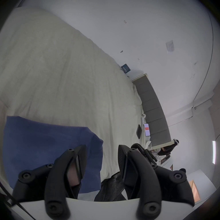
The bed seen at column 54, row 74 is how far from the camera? 20.6 centimeters.
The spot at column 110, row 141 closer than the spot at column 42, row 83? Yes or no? No.
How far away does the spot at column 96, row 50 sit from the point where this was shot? 61.1 centimeters.
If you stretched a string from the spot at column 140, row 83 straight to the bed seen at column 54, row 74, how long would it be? 131.1 centimeters.
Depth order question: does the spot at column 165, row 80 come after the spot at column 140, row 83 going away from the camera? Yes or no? Yes.
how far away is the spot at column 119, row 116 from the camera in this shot 48.9 centimeters.
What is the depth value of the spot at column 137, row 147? 23.3 centimeters.
